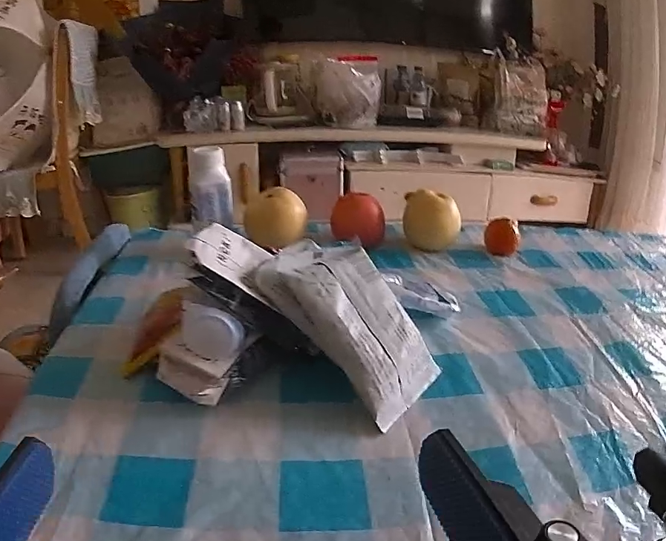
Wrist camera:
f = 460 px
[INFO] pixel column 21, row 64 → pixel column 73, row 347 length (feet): 4.1
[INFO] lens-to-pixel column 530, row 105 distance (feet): 5.1
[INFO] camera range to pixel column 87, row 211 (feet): 5.1
